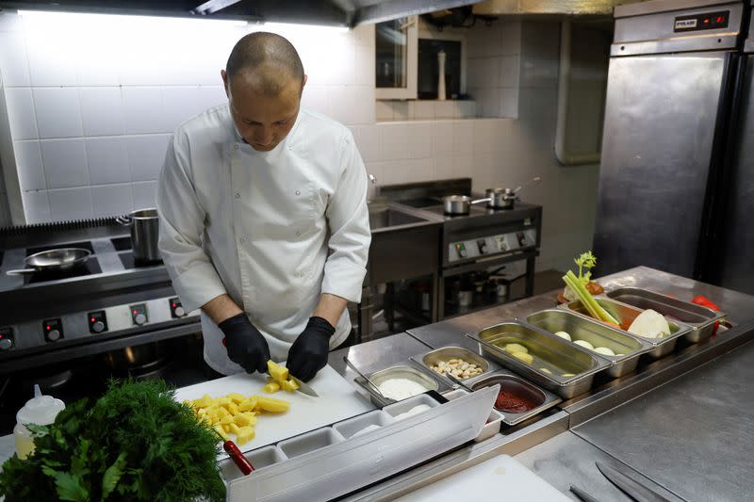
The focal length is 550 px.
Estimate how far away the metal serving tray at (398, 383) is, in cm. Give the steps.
Opposite edges: (356, 381), (452, 388)
Actual span ≈ 24.9 cm
Span in the image = √((452 − 356)² + (388 − 381)²) = 96 px
Distance from the camera = focal length × actual span ÷ span in the image = 550 × 24.9 ÷ 96 = 142.7 cm
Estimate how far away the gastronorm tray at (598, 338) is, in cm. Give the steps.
Opposite edges: (529, 314), (636, 368)
Actual span ≈ 35.6 cm
Span in the image = √((636 − 529)² + (368 − 314)²) = 120 px
Distance from the camera = focal length × actual span ÷ span in the image = 550 × 35.6 ÷ 120 = 163.2 cm
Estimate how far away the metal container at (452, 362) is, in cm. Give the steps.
Opposite edges: (420, 363), (492, 367)
Actual span ≈ 20.0 cm
Span in the image = √((492 − 420)² + (367 − 363)²) = 72 px
Distance from the camera = focal length × actual span ÷ span in the image = 550 × 20.0 ÷ 72 = 152.8 cm
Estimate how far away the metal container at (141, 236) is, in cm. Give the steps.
Opposite edges: (141, 209), (141, 264)
Actual span ≈ 23.4 cm
Span in the image = 264 − 209 = 55 px
Distance from the camera = focal length × actual span ÷ span in the image = 550 × 23.4 ÷ 55 = 234.0 cm
